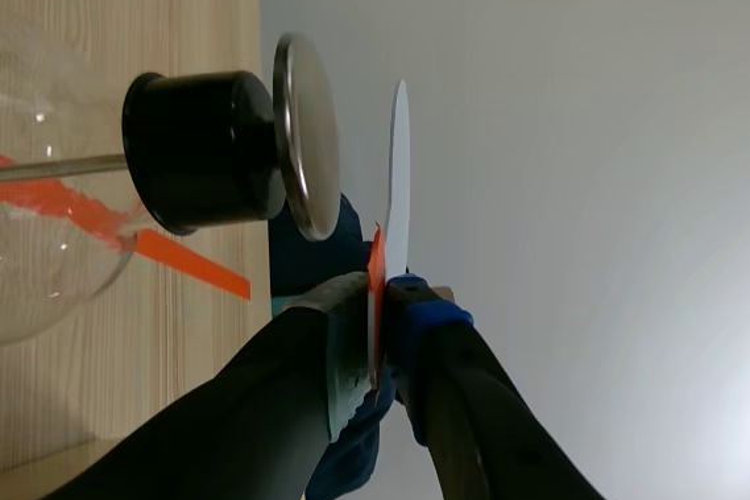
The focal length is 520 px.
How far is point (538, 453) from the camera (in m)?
0.07
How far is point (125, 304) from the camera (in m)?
0.30
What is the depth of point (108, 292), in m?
0.28
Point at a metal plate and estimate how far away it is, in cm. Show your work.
Position in the image: (306, 137)
Edge pixels: (298, 35), (315, 240)
Apparent size = sqrt((315 - 298)^2 + (240 - 35)^2) = 206 px
Physical size ≈ 4.8 cm
Depth = focal length * physical size / apparent size = 520 * 4.8 / 206 = 12.1 cm
